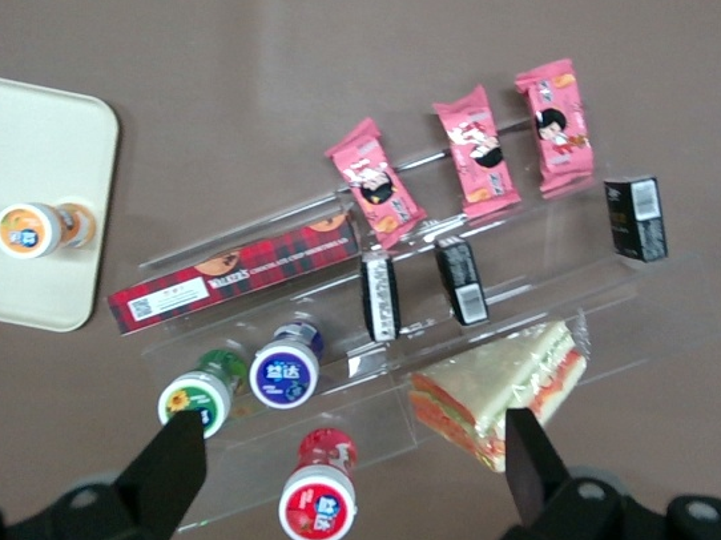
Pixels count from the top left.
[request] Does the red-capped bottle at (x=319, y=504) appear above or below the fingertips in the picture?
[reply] Below
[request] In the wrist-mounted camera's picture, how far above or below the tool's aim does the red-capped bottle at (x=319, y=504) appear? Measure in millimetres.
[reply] 165 millimetres down
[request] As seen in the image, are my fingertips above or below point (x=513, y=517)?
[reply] Above
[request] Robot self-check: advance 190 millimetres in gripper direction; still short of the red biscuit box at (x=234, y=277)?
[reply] Yes
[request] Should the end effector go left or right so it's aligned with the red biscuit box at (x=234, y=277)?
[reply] Left
